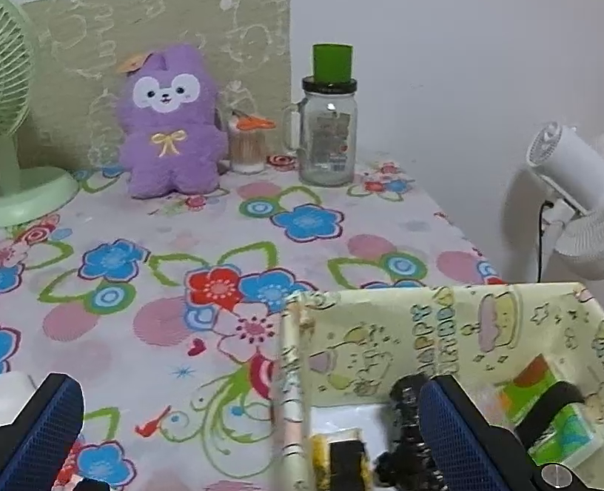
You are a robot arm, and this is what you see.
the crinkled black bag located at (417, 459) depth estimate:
22.2 cm
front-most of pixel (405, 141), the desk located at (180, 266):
the desk located at (180, 266)
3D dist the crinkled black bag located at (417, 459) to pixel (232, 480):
10.8 cm
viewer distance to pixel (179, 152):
55.6 cm
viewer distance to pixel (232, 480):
24.3 cm
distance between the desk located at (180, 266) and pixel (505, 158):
66.4 cm
